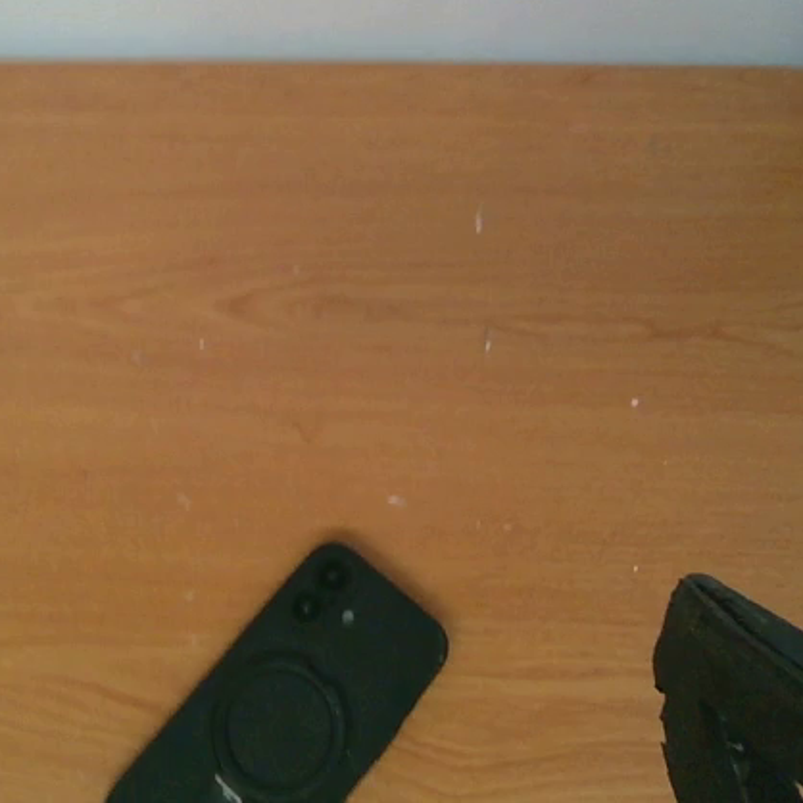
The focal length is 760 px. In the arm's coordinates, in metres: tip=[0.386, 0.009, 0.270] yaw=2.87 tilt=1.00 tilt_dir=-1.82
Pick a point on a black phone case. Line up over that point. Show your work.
Black phone case: pixel (291, 698)
Where the gripper would land: (340, 713)
Gap right in the picture ~ -0.020 m
Gap up in the picture ~ 0.006 m
Picture right, in the arm's axes = (cos(yaw), sin(yaw)) = (cos(2.87), sin(2.87)) = (-0.963, 0.268)
Picture up, in the arm's axes = (-sin(yaw), cos(yaw)) = (-0.268, -0.963)
Move = gap right * picture right + gap up * picture up = -0.020 * (-0.963, 0.268) + 0.006 * (-0.268, -0.963) = (0.018, -0.011) m
Goal = tip + move = (0.386, 0.009) + (0.018, -0.011) = (0.404, -0.002) m
Length of the move = sqrt(0.018**2 + (-0.011)**2) = 0.021 m
Already lined up (within 0.02 m)? 0.021 >= 0.02, so no
